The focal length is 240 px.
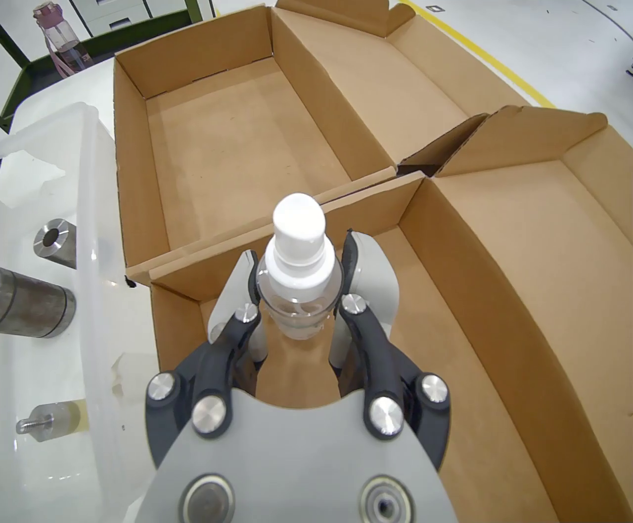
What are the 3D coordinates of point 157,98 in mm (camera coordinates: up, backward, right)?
(224, -329, -218)

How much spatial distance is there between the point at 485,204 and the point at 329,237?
0.119 metres

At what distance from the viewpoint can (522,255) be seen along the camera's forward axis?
0.495ft

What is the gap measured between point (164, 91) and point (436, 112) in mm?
369

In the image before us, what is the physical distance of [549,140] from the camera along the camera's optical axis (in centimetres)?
19.0

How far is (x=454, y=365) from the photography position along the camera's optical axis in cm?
18.2

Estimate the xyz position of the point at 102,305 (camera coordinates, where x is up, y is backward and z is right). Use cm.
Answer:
(-2.8, -12.6, -11.2)

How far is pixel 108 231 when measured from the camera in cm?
15.6

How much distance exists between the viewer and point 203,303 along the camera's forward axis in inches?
8.38

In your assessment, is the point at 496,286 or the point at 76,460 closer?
the point at 496,286

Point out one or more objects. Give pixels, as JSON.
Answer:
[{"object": "drinking bottle", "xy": [62, 42]}, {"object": "white cap", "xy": [297, 253]}]

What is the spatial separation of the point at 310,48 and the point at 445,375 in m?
0.337

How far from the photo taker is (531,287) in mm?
140

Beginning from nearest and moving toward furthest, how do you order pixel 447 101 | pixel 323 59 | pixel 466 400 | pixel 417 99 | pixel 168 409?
pixel 168 409 < pixel 466 400 < pixel 323 59 < pixel 417 99 < pixel 447 101

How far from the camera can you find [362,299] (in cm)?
9.3

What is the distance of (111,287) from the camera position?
139mm

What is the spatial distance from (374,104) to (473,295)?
185 millimetres

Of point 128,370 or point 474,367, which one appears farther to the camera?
point 474,367
